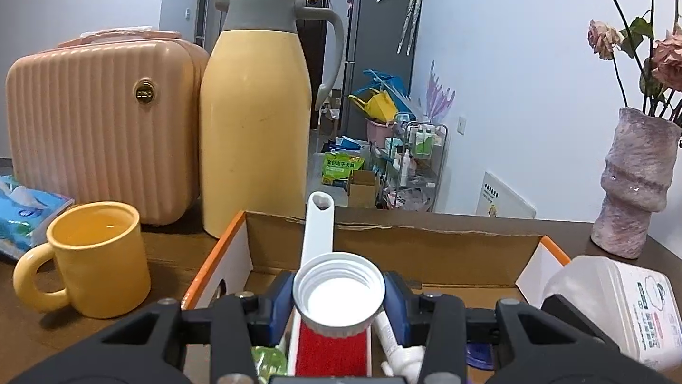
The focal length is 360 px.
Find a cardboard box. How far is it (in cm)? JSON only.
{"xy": [364, 182], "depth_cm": 217.5}
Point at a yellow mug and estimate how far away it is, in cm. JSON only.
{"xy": [84, 230], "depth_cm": 29.3}
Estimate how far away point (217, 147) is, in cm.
38.6
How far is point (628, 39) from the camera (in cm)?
32.9
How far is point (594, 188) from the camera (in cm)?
80.9
